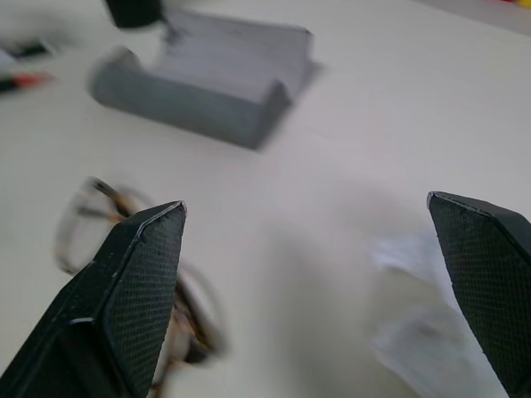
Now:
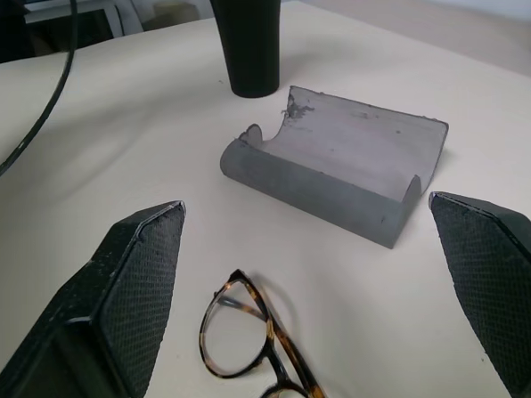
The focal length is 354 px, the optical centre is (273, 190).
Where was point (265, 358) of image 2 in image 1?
hidden
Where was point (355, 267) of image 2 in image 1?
[218, 167]
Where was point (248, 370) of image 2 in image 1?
hidden
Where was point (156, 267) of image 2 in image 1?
on the gripper
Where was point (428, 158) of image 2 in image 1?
[298, 68]
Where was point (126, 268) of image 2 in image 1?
on the gripper
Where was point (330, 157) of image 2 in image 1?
[205, 76]
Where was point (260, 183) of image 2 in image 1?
[130, 105]
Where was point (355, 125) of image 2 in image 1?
[231, 43]
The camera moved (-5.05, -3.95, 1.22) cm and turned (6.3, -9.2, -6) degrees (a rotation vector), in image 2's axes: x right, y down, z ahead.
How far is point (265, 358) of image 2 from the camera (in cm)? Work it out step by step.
Match in image 1: hidden, so can't triangulate
Estimated depth ≈ 18.6 cm
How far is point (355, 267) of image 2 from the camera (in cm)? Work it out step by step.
Match in image 1: (218, 167)
Lens distortion: small
Corrected for the turn = (218, 167) rotated by (-6.3, 9.2, 6) degrees = (276, 203)
Shift in x = 276 - 355 = -79 px
Pixels from centre = 276 - 273 = 3 px
Depth = (focal length · move right - pixels from centre · move ahead) / shift = (354 · (-5.05) - 3 · 1.22) / (-79) = (-1787.7 - 3.66) / (-79) = -1791.36 / (-79) = 22.7 cm
